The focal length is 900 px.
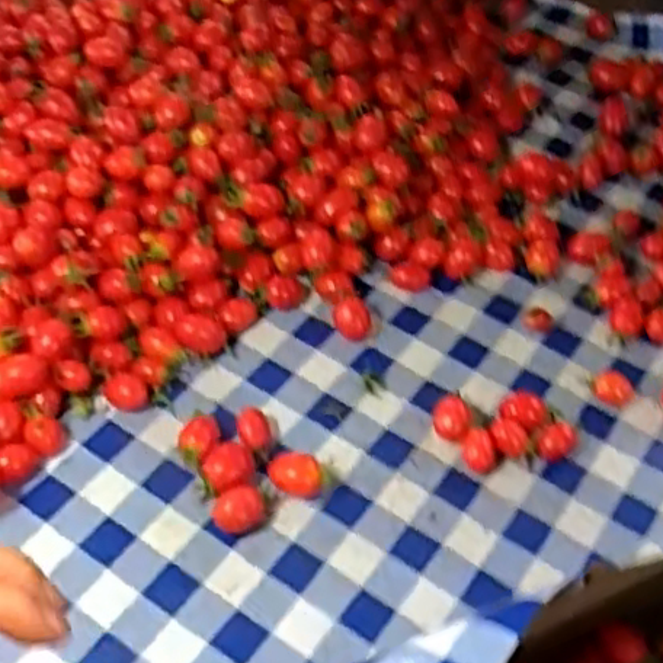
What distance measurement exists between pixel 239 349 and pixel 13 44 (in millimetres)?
339

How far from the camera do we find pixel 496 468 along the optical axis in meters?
0.562

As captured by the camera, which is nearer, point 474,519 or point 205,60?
point 474,519

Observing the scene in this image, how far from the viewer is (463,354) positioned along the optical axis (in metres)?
0.626

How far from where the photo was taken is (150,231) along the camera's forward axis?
0.667m

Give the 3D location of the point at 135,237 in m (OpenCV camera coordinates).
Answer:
(-0.138, -0.067, 0.647)

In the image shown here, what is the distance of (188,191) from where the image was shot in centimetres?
66.5

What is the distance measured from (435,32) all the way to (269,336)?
1.228 feet

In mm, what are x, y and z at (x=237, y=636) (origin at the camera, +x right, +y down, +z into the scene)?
(-51, 167, 504)

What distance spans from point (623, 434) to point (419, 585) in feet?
0.577

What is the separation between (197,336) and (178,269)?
5.0 cm

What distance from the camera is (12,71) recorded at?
74.6 cm

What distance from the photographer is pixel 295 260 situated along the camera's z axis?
26.07 inches

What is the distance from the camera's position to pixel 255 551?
0.530 m

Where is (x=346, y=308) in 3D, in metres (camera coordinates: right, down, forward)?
(0.011, -0.016, 0.621)

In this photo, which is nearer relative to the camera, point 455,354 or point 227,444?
point 227,444

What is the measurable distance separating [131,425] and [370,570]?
0.601 ft

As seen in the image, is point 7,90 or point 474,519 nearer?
point 474,519

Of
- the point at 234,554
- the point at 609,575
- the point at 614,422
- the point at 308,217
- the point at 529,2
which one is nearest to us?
the point at 609,575

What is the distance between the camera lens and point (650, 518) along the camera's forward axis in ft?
1.793

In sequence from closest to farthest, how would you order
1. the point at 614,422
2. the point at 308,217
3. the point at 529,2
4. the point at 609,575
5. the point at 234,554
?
the point at 609,575, the point at 234,554, the point at 614,422, the point at 308,217, the point at 529,2

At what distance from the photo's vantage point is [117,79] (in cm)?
73.1

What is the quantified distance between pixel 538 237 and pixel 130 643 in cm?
40.4
